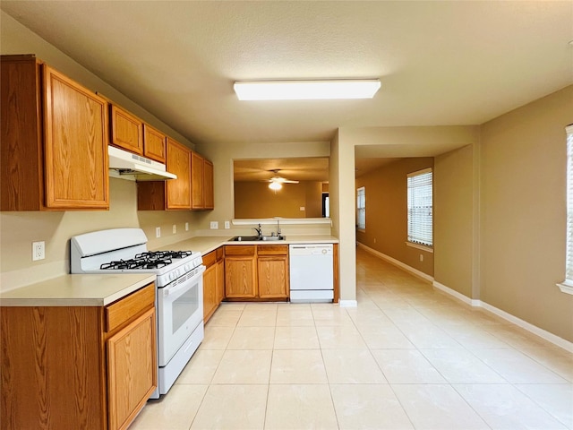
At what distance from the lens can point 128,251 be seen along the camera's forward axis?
92.8 inches

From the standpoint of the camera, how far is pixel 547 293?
2531 millimetres

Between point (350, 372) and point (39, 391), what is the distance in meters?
1.95

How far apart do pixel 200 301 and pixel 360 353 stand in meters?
1.56

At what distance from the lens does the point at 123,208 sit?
96.5 inches

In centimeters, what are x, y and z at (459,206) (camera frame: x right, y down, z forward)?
(244, -12, 366)

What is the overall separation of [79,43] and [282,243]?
2.75 m

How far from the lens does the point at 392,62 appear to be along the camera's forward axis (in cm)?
193

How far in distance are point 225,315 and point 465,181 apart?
3.64 m

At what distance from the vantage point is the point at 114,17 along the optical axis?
148 centimetres

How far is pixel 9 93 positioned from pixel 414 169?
18.3ft

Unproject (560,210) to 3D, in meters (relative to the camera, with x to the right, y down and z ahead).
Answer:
(2.54, -0.04, 2.41)

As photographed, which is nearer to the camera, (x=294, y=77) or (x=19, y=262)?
(x=19, y=262)

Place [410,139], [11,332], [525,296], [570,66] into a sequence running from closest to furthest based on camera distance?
[11,332] < [570,66] < [525,296] < [410,139]

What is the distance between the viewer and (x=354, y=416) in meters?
1.64

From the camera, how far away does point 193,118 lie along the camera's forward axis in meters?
3.08

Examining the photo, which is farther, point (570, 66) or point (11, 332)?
point (570, 66)

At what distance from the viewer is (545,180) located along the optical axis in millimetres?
2537

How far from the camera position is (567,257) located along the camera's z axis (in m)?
2.37

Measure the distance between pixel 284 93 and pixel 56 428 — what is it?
261 centimetres

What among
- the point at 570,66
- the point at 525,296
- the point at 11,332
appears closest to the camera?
the point at 11,332

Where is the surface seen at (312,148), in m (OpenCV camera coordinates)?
(0.41, -1.08, 4.20)

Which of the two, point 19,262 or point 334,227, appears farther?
point 334,227
